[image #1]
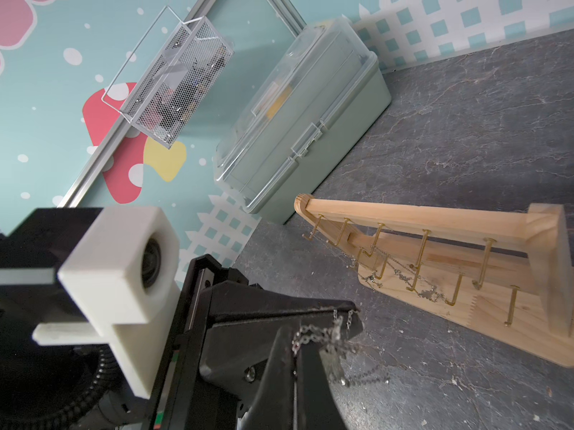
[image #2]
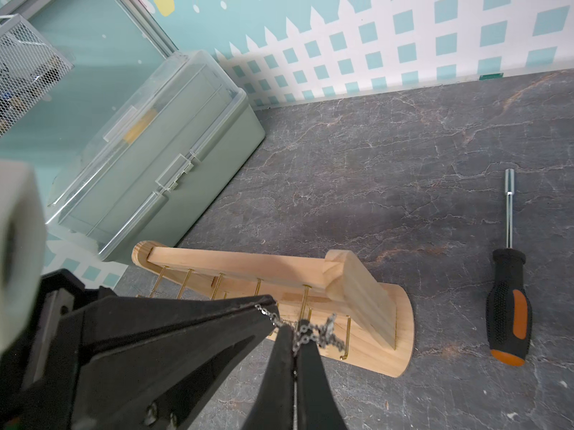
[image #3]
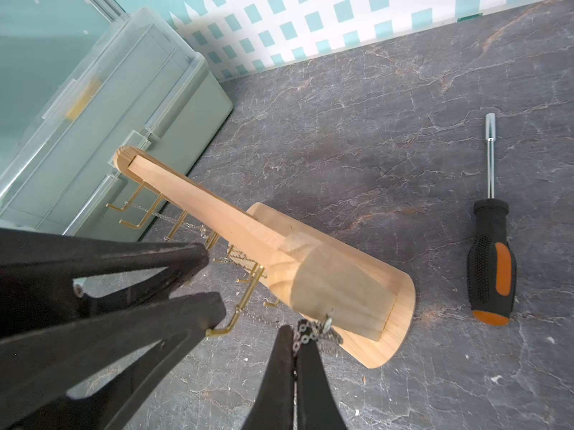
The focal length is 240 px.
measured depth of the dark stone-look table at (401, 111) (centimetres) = 32
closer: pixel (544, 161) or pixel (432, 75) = pixel (544, 161)
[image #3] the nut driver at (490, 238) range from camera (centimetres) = 20
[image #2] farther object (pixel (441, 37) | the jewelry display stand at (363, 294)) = pixel (441, 37)
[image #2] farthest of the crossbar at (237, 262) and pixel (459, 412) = pixel (459, 412)
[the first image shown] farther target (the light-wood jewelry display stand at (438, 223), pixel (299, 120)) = pixel (299, 120)
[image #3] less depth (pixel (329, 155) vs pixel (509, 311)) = pixel (509, 311)
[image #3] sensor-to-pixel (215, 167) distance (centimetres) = 49
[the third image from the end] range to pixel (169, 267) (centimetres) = 10
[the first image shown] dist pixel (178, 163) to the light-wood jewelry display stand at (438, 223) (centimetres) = 66
